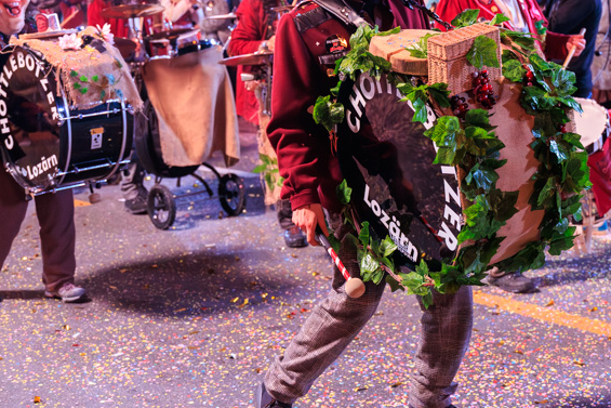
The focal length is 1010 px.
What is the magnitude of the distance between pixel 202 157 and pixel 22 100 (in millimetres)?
2176

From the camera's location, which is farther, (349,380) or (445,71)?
(349,380)

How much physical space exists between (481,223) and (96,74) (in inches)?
127

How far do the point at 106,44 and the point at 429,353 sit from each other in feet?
9.92

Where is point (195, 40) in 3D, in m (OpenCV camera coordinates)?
(-0.83, -1.24, 7.72)

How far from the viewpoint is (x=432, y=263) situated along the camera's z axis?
328 centimetres

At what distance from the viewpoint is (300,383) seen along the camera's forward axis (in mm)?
3897

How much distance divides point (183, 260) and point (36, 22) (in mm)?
1761

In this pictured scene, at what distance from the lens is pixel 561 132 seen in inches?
124

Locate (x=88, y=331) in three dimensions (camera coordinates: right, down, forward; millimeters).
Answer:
(-1137, 669, 5455)

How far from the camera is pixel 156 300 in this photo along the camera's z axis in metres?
5.93

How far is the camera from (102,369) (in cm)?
489

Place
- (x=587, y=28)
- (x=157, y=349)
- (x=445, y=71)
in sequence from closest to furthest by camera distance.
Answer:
(x=445, y=71) → (x=157, y=349) → (x=587, y=28)

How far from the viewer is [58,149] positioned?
559 centimetres

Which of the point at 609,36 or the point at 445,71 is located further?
the point at 609,36

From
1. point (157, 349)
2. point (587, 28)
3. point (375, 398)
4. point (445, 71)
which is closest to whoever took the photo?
point (445, 71)

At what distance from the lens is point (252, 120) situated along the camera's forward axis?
26.5 ft

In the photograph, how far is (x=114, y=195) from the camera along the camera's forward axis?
8.96 metres

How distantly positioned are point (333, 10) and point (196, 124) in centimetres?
410

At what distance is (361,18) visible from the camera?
3.60 metres

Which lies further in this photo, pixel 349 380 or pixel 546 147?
pixel 349 380

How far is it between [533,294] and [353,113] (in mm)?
2657

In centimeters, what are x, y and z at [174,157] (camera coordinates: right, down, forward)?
(-96, -35, 758)
